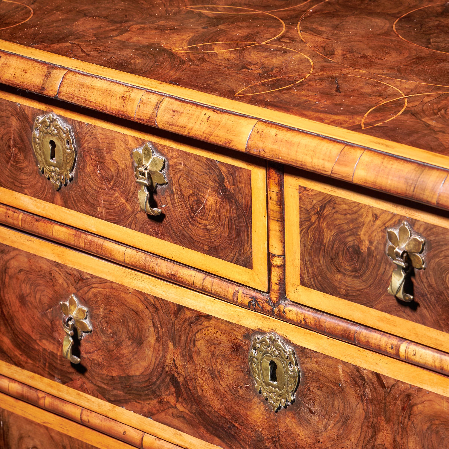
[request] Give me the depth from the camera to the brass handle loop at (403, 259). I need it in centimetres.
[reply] Depth: 88.4cm.
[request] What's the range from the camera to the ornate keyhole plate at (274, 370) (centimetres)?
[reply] Its depth is about 101.4cm.
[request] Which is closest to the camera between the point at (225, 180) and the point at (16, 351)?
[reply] Pretty sure it's the point at (225, 180).
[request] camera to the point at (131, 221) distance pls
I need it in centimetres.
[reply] Looks like 103.3cm.
